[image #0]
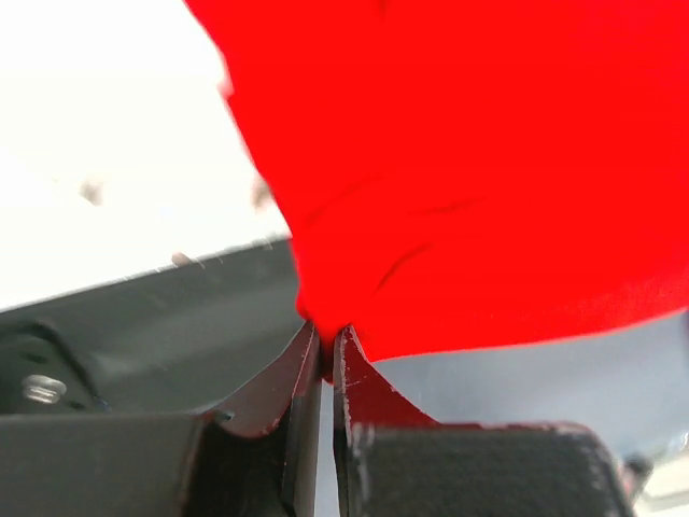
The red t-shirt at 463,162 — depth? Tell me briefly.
I'd say 7.6 inches.

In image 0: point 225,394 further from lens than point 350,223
Yes.

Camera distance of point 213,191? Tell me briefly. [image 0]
Around 8.0 inches.

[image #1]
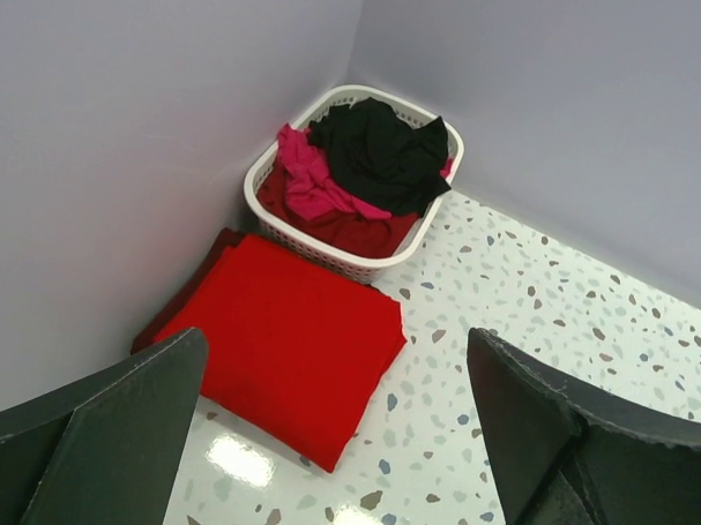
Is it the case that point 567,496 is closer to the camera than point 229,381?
Yes.

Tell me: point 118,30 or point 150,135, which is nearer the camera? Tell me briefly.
It's point 118,30.

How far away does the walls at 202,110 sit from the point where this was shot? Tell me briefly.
I'd say 17.3 inches.

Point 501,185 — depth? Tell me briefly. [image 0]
Maybe 7.7 inches.

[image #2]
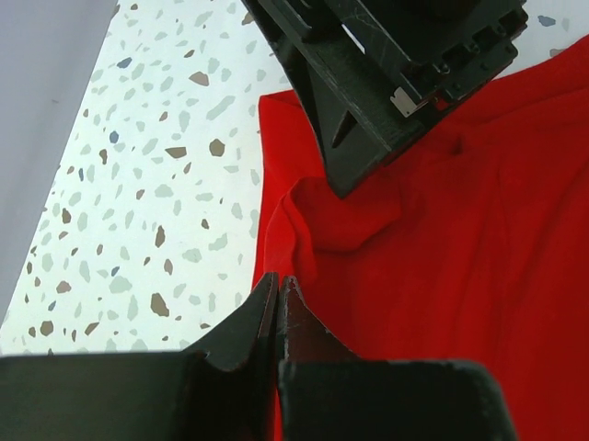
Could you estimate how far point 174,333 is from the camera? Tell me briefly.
About 11.0 inches from the camera.

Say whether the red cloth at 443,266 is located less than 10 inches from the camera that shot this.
Yes.

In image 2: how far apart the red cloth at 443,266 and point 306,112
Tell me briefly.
Close to 4.6 inches.

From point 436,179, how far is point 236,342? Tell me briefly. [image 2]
I'd say 7.0 inches.

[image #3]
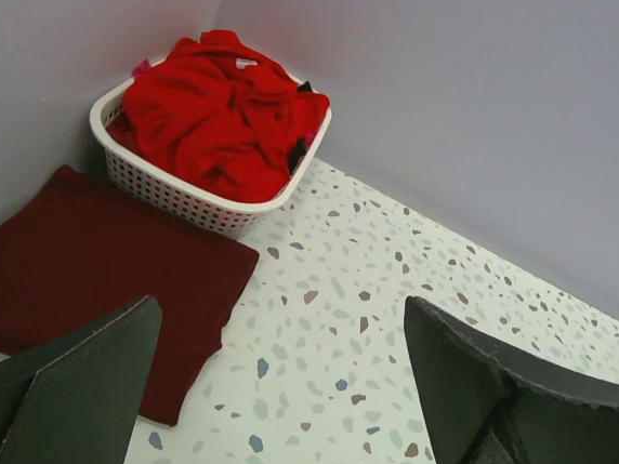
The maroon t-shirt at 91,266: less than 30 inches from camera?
Yes.

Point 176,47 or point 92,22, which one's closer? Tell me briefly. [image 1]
The nearer one is point 92,22.

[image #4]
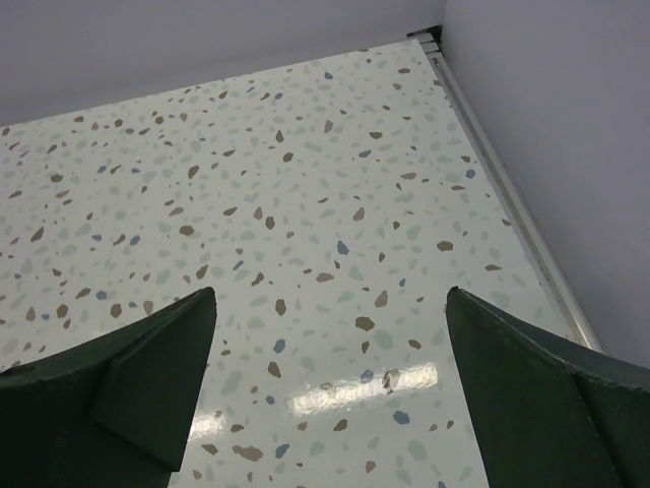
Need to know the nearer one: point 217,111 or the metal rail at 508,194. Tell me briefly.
That's the metal rail at 508,194.

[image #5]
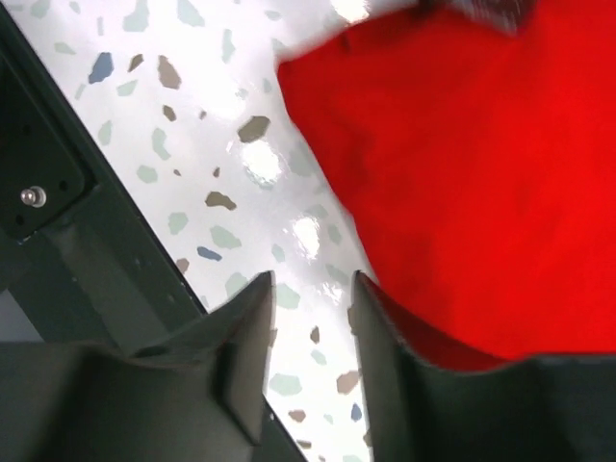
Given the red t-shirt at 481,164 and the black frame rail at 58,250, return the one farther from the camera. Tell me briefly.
Looks like the black frame rail.

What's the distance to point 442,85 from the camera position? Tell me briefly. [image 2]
Around 4.7 inches.

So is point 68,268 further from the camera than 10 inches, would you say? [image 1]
Yes.

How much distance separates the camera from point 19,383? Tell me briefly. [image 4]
2.4 inches.

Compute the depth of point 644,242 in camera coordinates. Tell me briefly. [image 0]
Point 644,242 sits about 8.1 inches away.

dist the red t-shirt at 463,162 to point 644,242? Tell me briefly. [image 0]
roughly 4.0 inches

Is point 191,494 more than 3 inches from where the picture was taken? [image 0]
No.

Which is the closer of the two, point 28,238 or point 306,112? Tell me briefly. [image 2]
Point 306,112 is nearer.

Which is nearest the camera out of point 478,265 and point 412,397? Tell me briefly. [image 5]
I'd say point 412,397.

